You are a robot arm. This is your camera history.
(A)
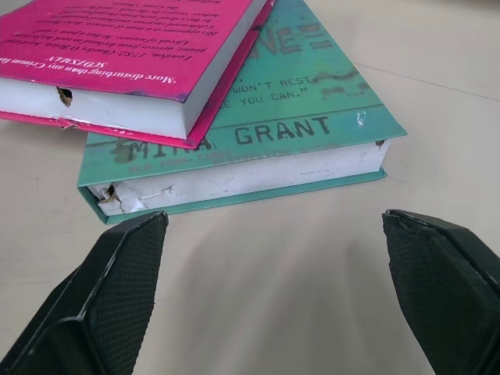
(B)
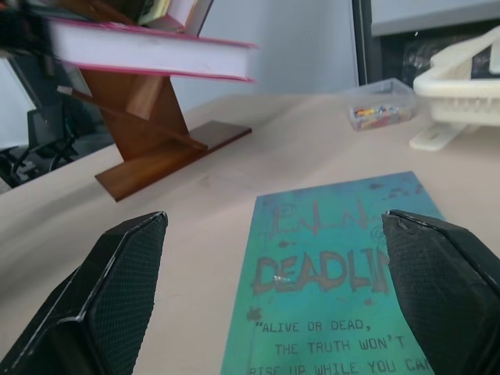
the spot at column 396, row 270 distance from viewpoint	9 cm.
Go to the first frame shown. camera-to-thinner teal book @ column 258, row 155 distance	15 cm.
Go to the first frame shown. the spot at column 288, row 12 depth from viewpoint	25 cm.
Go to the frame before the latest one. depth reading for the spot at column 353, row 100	17 cm.
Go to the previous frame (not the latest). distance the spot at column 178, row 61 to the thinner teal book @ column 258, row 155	6 cm.
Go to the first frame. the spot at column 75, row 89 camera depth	14 cm.
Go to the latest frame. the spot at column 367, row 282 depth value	20 cm.
